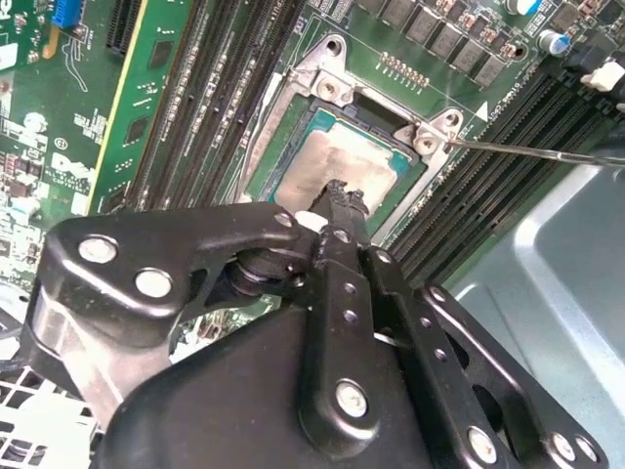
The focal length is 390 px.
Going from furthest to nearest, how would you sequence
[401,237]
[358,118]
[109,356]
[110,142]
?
1. [401,237]
2. [358,118]
3. [110,142]
4. [109,356]

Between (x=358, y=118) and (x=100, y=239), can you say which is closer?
(x=100, y=239)

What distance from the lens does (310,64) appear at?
5.66 inches

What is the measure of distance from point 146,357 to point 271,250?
46 millimetres

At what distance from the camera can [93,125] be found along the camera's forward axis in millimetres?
159

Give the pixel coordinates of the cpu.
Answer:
[337, 156]

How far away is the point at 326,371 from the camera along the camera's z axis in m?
0.064

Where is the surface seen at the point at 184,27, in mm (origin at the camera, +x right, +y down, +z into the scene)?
(-44, -71, 133)

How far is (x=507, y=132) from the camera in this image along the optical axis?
0.526ft

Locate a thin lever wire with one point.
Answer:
(547, 153)

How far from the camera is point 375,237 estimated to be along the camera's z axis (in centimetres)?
19.1

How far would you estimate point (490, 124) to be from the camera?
15.9 cm

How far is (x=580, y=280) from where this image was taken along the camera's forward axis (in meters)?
0.154

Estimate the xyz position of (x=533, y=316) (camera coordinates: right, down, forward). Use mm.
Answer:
(94, 35, 162)

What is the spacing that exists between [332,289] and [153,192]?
118 millimetres

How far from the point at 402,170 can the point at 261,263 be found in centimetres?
8.7

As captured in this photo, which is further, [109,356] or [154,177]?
[154,177]

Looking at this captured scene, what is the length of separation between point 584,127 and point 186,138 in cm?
16.5

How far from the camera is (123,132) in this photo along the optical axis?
0.134 metres
